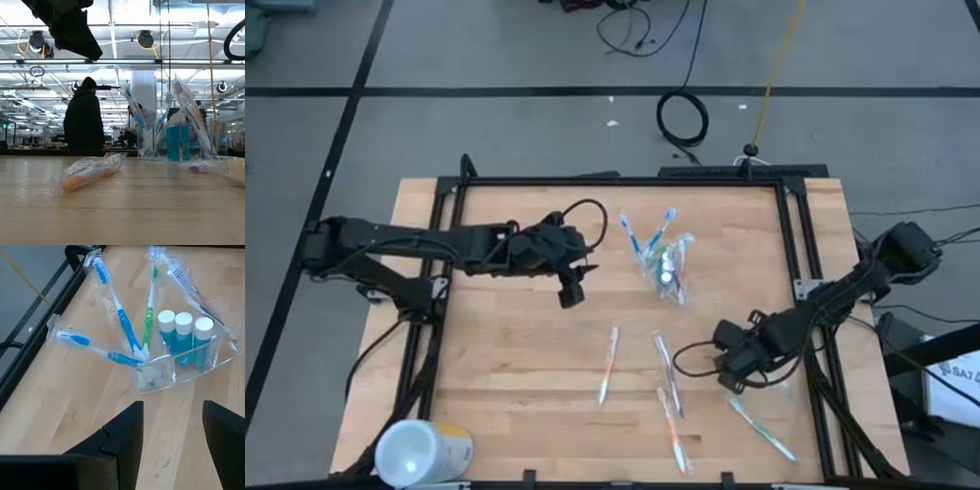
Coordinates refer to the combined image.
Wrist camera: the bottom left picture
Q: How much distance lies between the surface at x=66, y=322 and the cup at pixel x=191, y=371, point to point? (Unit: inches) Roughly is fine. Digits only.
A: 11
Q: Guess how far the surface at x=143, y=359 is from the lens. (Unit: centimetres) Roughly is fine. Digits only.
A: 29
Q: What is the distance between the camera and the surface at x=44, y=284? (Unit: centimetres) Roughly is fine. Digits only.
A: 203
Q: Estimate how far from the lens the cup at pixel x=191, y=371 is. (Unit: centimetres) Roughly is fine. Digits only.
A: 34
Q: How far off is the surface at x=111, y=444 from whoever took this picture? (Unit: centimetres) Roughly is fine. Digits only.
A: 7
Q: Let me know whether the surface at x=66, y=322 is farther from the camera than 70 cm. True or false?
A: false
